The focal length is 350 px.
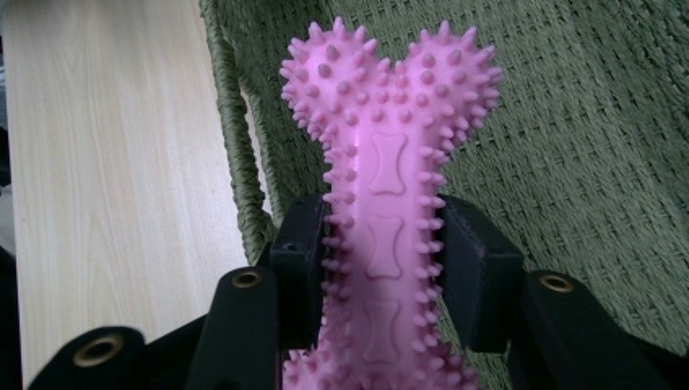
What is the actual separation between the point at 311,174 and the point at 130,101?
18.0 centimetres

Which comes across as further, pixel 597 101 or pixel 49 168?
pixel 49 168

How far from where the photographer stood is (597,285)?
21.2cm

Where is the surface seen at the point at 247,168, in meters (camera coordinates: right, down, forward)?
(-0.038, -0.010, 0.139)

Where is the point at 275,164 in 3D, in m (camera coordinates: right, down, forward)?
(-0.037, -0.016, 0.193)

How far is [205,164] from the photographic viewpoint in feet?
0.905

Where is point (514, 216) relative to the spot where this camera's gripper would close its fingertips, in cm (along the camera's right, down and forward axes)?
(10.1, 0.8, 11.5)

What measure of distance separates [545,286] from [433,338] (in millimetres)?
25

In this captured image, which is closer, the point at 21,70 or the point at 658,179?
the point at 658,179

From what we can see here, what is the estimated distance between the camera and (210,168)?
27.4cm

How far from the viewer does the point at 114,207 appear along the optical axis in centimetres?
27.9

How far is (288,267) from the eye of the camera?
0.068 m

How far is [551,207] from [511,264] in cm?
18.9

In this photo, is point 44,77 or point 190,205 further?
point 44,77

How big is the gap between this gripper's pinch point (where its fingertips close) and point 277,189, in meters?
0.084

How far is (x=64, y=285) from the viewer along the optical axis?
26.9 cm

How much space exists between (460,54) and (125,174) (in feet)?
0.956

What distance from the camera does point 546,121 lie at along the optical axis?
23.9 centimetres

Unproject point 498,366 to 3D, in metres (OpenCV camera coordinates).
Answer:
(0.092, 0.102, 0.209)

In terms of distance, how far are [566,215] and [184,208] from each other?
26.7 centimetres

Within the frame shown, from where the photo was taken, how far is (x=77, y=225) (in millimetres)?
280

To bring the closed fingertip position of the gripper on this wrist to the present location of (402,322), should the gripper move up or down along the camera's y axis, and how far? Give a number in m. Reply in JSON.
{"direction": "down", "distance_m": 0.020}

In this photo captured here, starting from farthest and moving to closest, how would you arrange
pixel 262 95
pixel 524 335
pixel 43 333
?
1. pixel 43 333
2. pixel 262 95
3. pixel 524 335

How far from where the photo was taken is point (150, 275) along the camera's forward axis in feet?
0.855

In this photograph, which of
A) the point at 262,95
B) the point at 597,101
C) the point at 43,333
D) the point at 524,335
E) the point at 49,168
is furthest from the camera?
the point at 49,168

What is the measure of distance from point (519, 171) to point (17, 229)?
15.37 inches

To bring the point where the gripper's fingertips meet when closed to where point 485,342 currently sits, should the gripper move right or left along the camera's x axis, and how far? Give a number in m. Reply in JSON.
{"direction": "right", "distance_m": 0.020}
